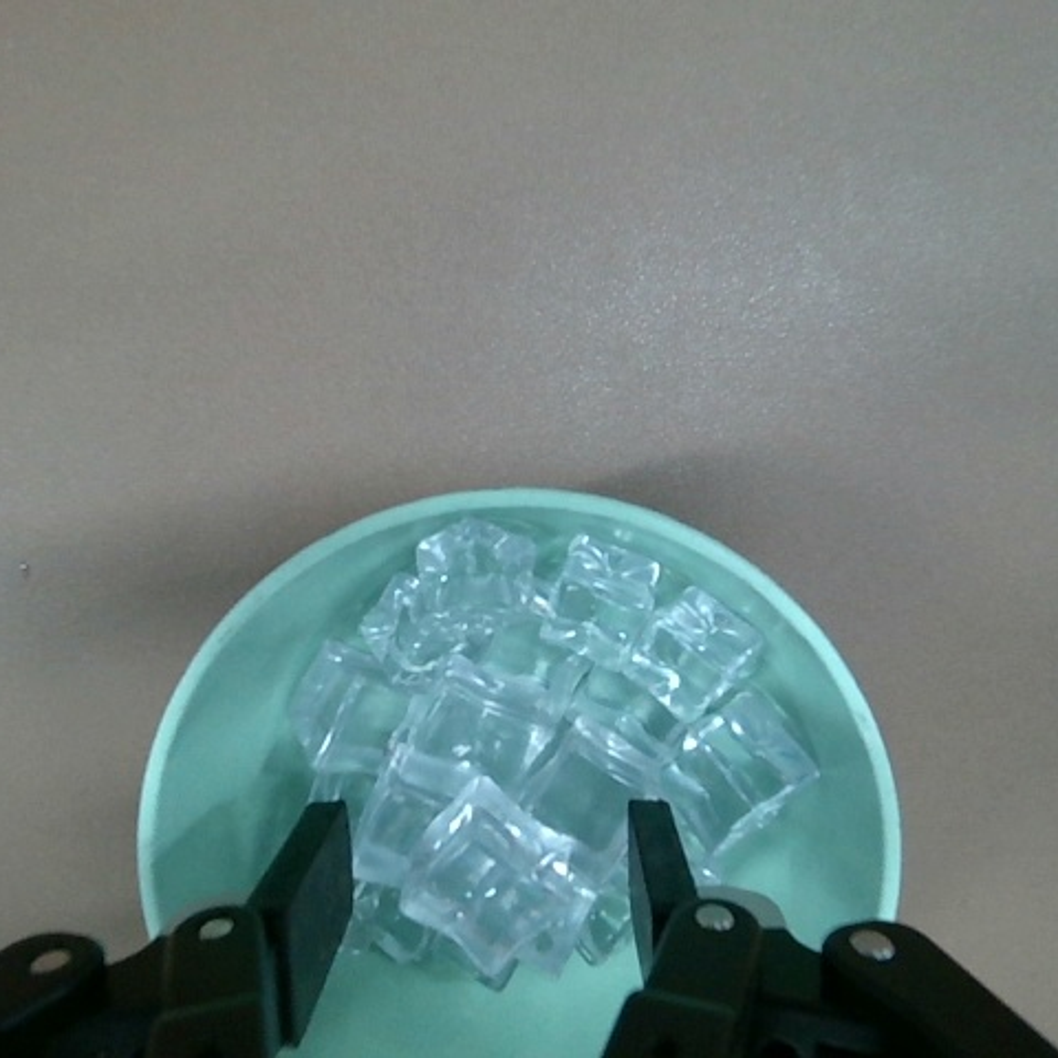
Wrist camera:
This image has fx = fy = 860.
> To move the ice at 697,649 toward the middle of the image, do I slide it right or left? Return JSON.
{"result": "left"}
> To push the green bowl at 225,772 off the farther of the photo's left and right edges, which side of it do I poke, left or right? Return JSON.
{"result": "left"}
